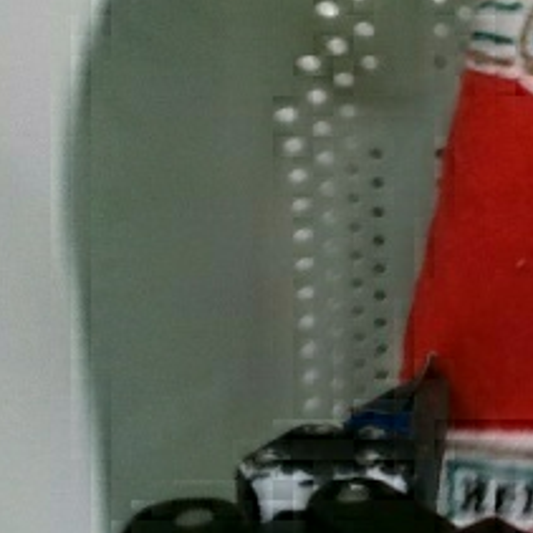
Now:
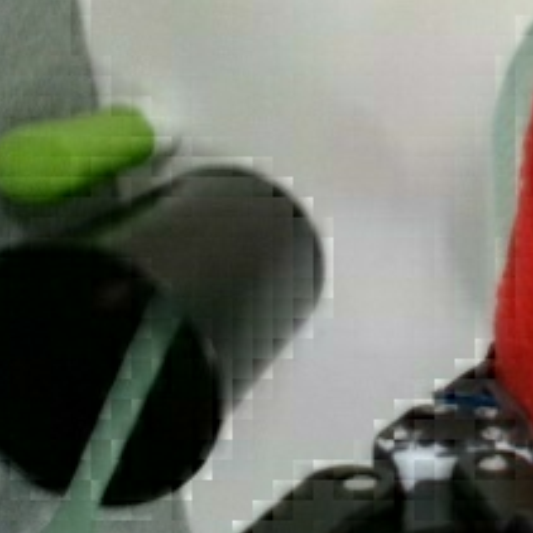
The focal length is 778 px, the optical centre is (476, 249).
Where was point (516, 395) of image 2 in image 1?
on the gripper
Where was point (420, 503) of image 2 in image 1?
on the gripper
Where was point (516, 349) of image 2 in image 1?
moved
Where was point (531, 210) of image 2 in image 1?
moved
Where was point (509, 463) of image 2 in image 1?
on the gripper
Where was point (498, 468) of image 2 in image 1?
on the gripper
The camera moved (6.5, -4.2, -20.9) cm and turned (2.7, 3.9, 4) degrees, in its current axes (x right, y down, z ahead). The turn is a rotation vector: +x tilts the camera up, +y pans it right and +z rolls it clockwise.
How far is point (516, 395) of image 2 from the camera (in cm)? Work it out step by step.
In image 1: it moves with the camera, so can't triangulate
Estimated depth ≈ 13.9 cm
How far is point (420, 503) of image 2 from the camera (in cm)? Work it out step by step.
In image 1: it moves with the camera, so can't triangulate
Estimated depth ≈ 10.8 cm
